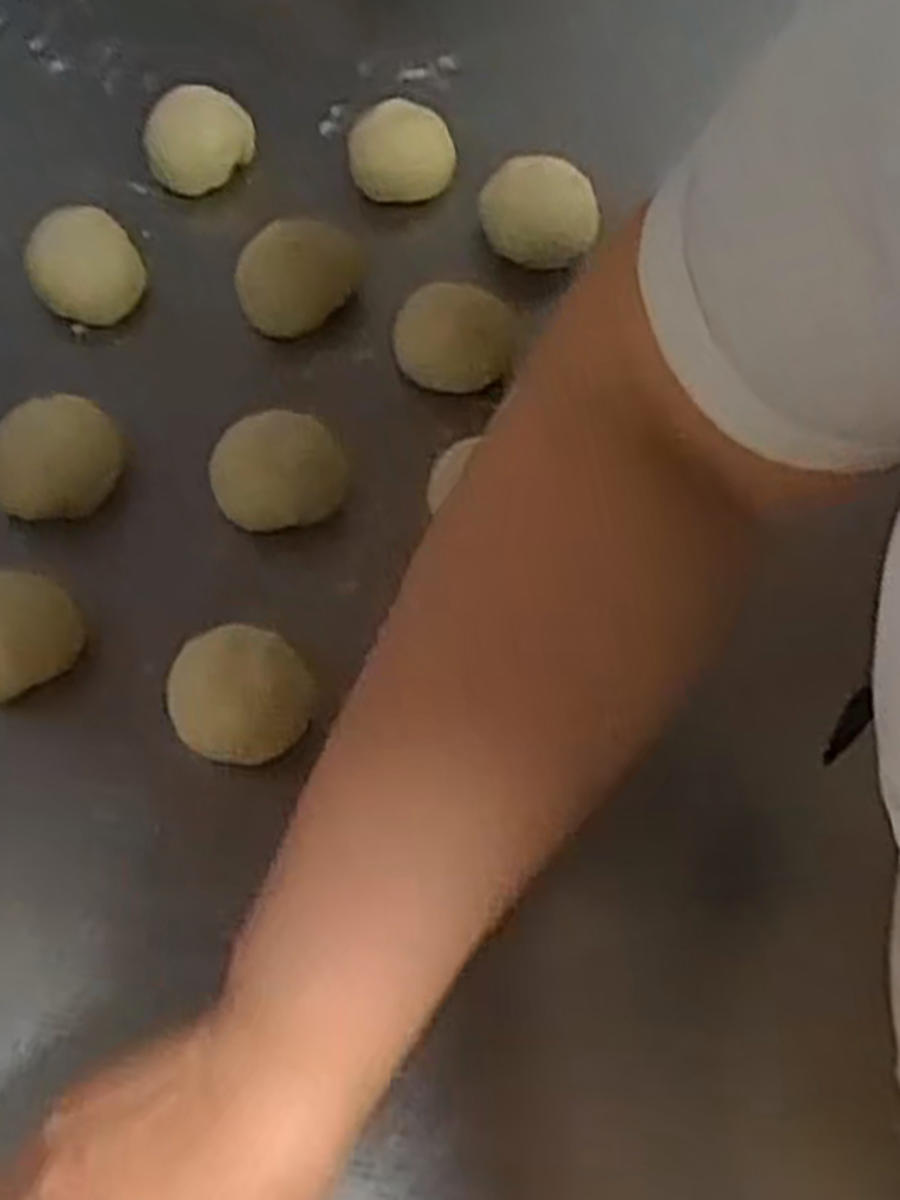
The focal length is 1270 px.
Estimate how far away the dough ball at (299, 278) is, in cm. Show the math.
Endpoints: (234, 277), (363, 277)
True span ~ 6.3 cm
Span in pixels = 363 - 234 = 129 px
Depth = focal length * true span / span in pixels = 1270 * 6.3 / 129 = 62.0 cm
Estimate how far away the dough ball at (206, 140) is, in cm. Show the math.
Endpoints: (195, 84), (195, 198)
True span ~ 5.9 cm
Span in pixels = 198 - 84 = 114 px
Depth = focal length * true span / span in pixels = 1270 * 5.9 / 114 = 65.7 cm
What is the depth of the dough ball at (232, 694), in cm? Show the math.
Endpoints: (165, 694), (317, 694)
True span ~ 6.0 cm
Span in pixels = 317 - 165 = 152 px
Depth = focal length * true span / span in pixels = 1270 * 6.0 / 152 = 50.1 cm
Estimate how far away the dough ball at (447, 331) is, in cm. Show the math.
Endpoints: (391, 337), (517, 336)
True span ~ 6.0 cm
Span in pixels = sqrt((517 - 391)**2 + (337 - 336)**2) = 126 px
Depth = focal length * true span / span in pixels = 1270 * 6.0 / 126 = 60.5 cm
